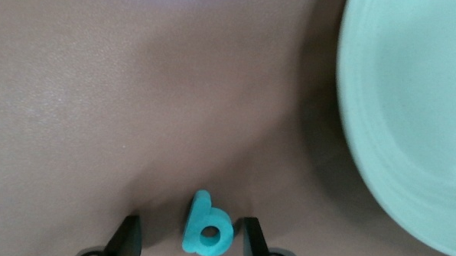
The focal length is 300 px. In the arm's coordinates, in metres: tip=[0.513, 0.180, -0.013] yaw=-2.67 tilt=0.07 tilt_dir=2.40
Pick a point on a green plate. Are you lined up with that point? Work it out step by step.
Green plate: pixel (397, 70)
Spot straight below the gripper: (193, 232)
Gap right in the picture ≈ 0.097 m
Gap up in the picture ≈ 0.087 m
Picture right, in the arm's axes = (cos(yaw), sin(yaw)) = (cos(-2.67), sin(-2.67)) = (-0.891, -0.454)
Picture up, in the arm's axes = (-sin(yaw), cos(yaw)) = (0.454, -0.891)
Move = gap right · picture right + gap up · picture up = 0.097 · (-0.891, -0.454) + 0.087 · (0.454, -0.891) = (-0.047, -0.122) m
Target = tip + move = (0.513, 0.180) + (-0.047, -0.122) = (0.466, 0.058) m
Length of the move = √((-0.047)² + (-0.122)²) = 0.131 m
Lined up (within 0.02 m)? 0.131 ≥ 0.02, so no
